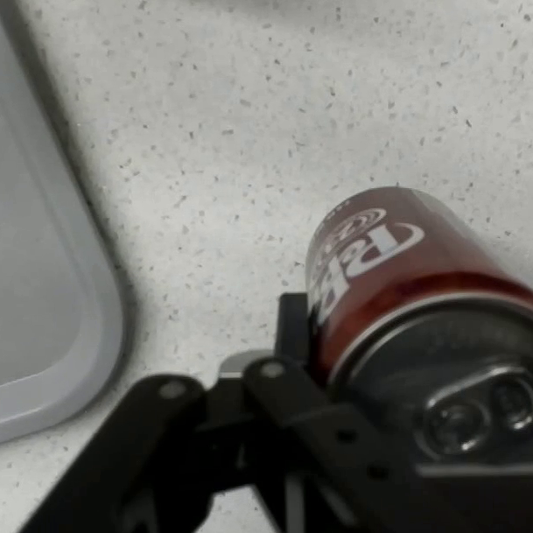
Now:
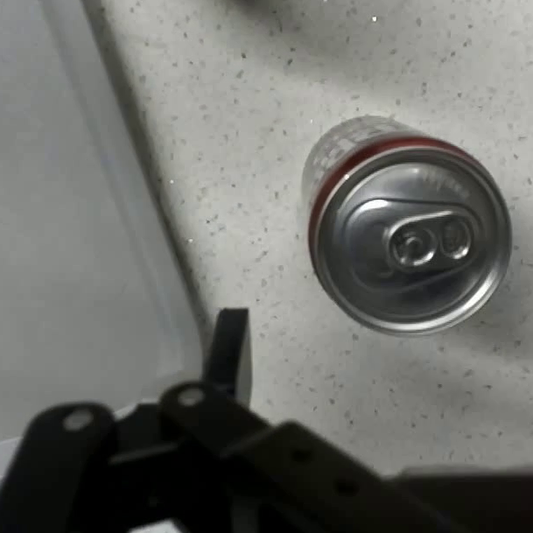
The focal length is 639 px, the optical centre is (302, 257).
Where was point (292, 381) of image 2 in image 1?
[223, 332]
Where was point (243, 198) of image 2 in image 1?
[156, 139]
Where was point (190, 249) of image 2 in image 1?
[104, 197]
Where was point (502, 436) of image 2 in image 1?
hidden
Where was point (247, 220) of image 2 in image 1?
[162, 163]
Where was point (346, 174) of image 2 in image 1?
moved
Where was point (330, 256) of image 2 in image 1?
moved
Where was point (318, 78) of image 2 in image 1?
[225, 6]
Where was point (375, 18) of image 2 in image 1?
out of view
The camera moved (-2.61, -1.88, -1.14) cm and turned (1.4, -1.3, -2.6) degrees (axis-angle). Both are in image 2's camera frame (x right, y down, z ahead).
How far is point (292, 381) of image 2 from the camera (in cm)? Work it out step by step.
In image 1: (223, 332)
Lens distortion: small
With the camera's turn undone = (223, 332) rotated by (-1.4, 1.3, 2.6) degrees = (234, 344)
Disparity in x = 234 - 292 = -58 px
Pixels from centre = 234 - 302 = -68 px
Depth = (focal length * move right - pixels from centre * move ahead) / disparity = (639 * (-2.61) - (-68) * (-1.14)) / (-58) = (-1667.79 - 77.52) / (-58) = -1745.31 / (-58) = 30.1 cm
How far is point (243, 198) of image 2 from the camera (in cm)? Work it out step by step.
In image 1: (156, 139)
Lens distortion: small
With the camera's turn undone = (156, 139) rotated by (-1.4, 1.3, 2.6) degrees = (177, 149)
Disparity in x = 177 - 243 = -66 px
Pixels from centre = 177 - 302 = -125 px
Depth = (focal length * move right - pixels from centre * move ahead) / disparity = (639 * (-2.61) - (-125) * (-1.14)) / (-66) = (-1667.79 - 142.5) / (-66) = -1810.29 / (-66) = 27.4 cm
